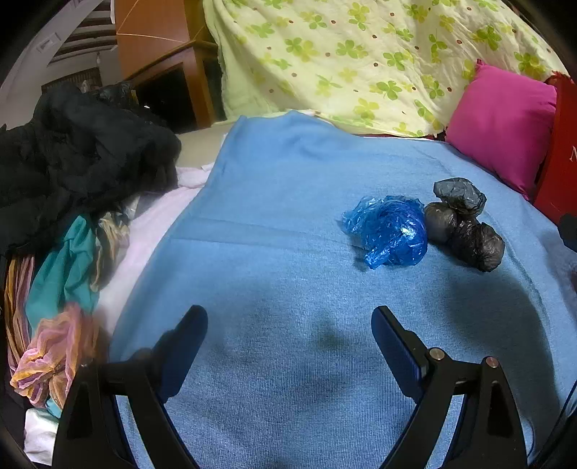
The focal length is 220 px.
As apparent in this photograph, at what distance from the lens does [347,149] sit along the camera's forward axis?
477 mm

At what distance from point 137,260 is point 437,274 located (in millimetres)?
415

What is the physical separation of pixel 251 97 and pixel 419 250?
2.984ft

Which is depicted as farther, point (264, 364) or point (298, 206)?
point (298, 206)

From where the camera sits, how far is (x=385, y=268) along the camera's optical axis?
0.219m

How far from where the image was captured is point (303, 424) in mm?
123

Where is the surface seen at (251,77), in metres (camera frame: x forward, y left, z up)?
(0.710, 0.152, 0.707)

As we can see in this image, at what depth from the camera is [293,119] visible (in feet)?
1.669

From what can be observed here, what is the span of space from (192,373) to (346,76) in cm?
96.1

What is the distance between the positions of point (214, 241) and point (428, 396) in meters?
0.285

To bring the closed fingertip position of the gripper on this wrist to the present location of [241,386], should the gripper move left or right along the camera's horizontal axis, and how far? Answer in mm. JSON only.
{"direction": "left", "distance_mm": 38}

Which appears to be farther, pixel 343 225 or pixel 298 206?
pixel 298 206

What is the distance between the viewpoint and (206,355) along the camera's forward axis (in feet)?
0.578

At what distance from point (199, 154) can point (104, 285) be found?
428 millimetres

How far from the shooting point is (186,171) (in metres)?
0.520

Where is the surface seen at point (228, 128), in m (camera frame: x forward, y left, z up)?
(0.605, 0.188, 0.373)

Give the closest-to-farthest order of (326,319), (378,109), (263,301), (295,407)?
(295,407) → (326,319) → (263,301) → (378,109)

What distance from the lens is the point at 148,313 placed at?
216 millimetres

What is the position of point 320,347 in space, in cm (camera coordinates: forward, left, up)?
(16.9, -2.6, -8.3)

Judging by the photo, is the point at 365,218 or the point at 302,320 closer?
the point at 302,320

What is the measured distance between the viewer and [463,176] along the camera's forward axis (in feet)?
1.100

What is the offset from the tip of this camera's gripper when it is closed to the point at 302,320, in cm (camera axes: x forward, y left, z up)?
(6.0, -1.3, -3.1)

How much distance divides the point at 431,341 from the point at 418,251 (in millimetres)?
86

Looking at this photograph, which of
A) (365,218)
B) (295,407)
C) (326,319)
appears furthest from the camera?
(365,218)

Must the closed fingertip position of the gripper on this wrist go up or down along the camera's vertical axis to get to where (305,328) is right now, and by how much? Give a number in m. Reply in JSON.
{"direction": "down", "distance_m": 0.036}

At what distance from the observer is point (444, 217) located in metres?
0.202

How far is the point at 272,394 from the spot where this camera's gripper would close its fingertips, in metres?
0.081
